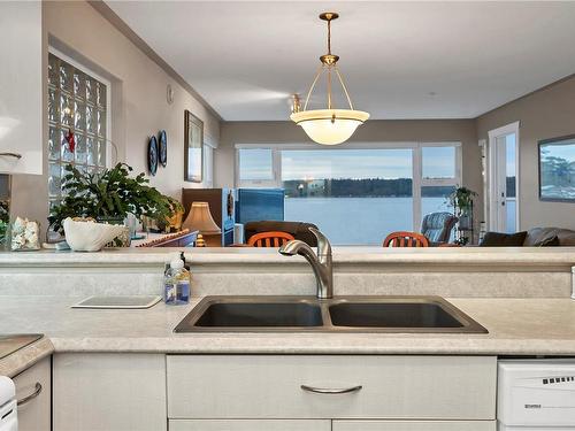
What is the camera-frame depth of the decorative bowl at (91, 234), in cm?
196.8
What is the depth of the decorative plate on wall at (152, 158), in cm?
473.0
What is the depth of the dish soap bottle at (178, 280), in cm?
183.2
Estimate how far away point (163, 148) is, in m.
5.070
